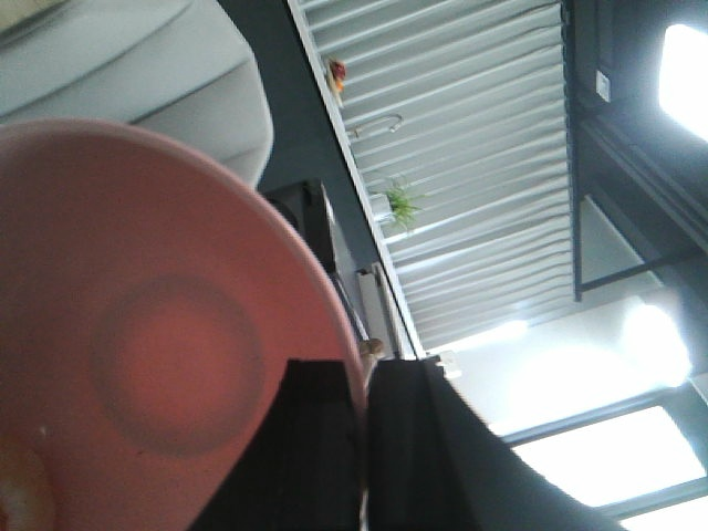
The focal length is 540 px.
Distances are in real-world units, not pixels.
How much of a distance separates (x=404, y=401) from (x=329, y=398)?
0.01m

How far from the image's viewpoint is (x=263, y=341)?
170 millimetres

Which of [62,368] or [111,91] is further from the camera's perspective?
[111,91]

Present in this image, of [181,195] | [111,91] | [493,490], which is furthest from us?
[111,91]

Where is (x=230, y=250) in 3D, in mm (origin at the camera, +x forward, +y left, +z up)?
(161, 36, 1)

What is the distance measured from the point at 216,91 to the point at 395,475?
102.7 centimetres

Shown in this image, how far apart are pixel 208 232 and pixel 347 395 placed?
0.07 meters

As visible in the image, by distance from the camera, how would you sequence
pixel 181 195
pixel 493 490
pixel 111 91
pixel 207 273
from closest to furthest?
pixel 493 490 → pixel 181 195 → pixel 207 273 → pixel 111 91

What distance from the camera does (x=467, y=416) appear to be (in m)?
0.10

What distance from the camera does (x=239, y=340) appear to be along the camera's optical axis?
0.17 metres

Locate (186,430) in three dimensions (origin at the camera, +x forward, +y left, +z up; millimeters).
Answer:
(176, 53, -57)

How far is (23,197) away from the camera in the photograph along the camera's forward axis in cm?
14.7

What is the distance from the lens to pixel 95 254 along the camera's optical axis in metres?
0.17

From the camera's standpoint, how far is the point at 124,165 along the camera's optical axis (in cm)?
14.0

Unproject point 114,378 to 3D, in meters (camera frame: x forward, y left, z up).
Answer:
(0.177, 0.076, -0.041)

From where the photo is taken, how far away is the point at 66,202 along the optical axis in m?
0.15

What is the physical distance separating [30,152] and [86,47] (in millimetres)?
819

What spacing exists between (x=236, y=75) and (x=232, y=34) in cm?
7.6

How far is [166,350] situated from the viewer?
6.98 inches

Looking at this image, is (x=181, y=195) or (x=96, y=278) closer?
(x=181, y=195)

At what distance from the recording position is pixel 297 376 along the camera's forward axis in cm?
11.4
